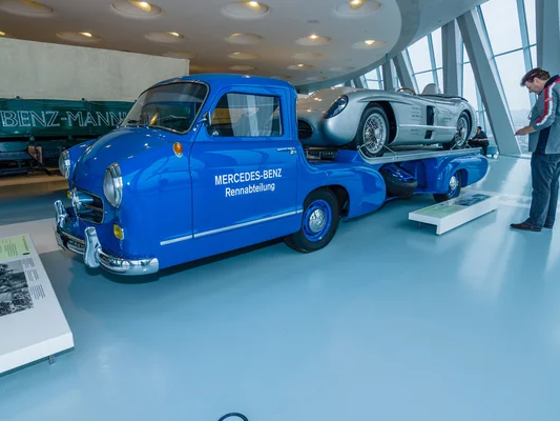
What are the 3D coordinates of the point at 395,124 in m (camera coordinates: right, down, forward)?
(1.56, -1.16, 4.73)

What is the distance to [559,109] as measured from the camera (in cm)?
400

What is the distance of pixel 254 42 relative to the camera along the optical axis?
13860mm

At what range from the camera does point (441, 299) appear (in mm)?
2719

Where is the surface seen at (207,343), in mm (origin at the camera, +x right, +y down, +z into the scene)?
(-453, 830, 2161)

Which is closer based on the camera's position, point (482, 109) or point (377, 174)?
point (377, 174)

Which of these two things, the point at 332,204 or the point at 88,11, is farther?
the point at 88,11

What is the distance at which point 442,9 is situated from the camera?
12.1 m

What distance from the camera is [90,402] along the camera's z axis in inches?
66.3

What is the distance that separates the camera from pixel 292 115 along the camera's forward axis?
3219mm

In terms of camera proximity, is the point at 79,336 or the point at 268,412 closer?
the point at 268,412

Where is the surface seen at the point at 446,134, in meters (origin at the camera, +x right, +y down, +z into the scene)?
(2.68, -1.23, 5.66)

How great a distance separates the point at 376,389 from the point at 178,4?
34.4ft

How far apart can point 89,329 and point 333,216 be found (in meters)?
2.54

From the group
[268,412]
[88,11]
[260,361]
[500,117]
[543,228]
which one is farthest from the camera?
[500,117]

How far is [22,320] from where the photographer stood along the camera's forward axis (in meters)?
1.92

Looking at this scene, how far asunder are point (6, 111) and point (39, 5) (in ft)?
21.5

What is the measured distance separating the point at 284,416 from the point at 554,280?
2.81 meters

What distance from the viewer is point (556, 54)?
10.7m

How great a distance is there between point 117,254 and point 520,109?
54.0 ft

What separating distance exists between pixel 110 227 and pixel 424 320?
2.30m

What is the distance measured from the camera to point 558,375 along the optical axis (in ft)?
6.27

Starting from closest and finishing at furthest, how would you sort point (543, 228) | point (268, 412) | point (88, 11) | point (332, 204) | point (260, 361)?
point (268, 412)
point (260, 361)
point (332, 204)
point (543, 228)
point (88, 11)
